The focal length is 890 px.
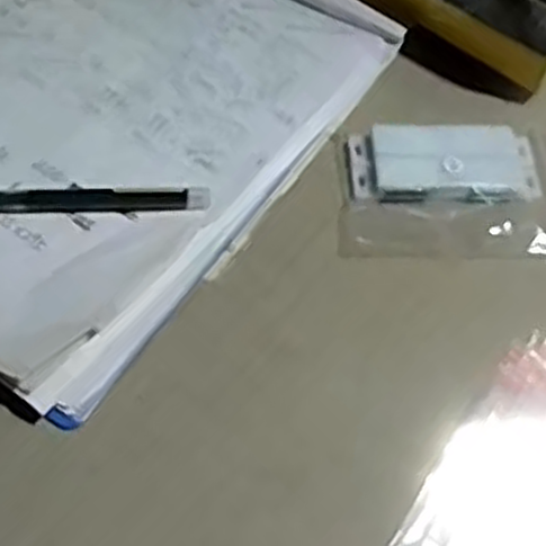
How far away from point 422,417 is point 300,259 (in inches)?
3.65

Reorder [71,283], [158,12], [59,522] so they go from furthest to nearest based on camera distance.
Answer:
[158,12] > [71,283] > [59,522]

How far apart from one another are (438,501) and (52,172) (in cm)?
23.1

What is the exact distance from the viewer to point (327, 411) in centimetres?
38.3

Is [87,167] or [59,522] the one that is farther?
[87,167]

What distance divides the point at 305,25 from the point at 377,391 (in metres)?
0.218

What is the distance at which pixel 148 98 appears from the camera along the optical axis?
46.0 cm

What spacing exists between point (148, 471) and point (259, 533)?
5.1 cm

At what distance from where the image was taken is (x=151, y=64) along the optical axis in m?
0.471

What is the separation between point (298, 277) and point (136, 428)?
4.03 inches

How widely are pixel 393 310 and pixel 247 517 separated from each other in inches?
4.60

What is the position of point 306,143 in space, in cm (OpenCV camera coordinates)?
(1.7, -6.6, 45.2)

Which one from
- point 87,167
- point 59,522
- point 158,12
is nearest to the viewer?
point 59,522

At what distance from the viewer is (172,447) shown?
1.216ft

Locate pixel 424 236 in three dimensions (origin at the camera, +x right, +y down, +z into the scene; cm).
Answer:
(7.2, -1.8, 43.0)

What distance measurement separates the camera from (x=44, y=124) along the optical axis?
0.443 metres

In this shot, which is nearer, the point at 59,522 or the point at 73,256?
the point at 59,522

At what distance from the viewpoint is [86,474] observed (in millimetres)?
364

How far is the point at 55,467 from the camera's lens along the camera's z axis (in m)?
0.365

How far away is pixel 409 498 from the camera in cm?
35.9

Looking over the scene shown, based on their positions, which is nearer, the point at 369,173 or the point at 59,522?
the point at 59,522

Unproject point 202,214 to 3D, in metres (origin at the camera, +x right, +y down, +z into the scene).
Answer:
(-0.034, -0.028, 0.418)

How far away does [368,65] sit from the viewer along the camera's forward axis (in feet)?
1.584
